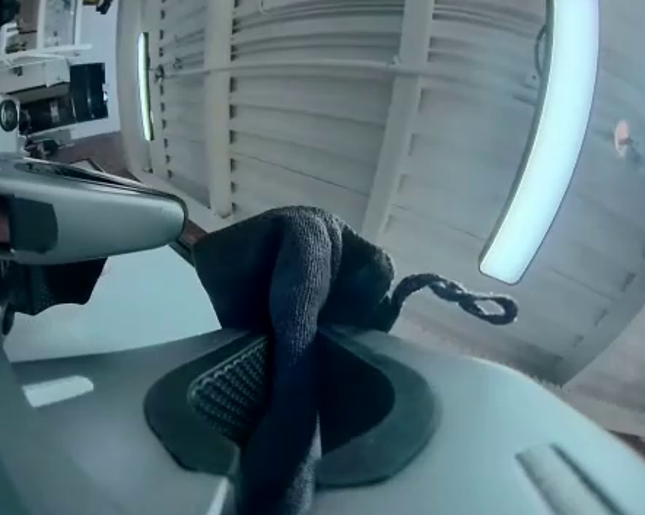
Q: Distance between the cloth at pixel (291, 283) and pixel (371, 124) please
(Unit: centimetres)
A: About 121.8 cm, straight-line.
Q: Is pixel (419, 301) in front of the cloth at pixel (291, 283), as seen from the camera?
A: no
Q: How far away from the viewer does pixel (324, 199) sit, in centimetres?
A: Depth: 142.3 cm.
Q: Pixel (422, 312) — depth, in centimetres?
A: Maybe 142.1 cm.
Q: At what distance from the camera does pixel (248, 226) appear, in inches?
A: Looks like 4.0 in.
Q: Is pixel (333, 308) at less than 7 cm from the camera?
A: no
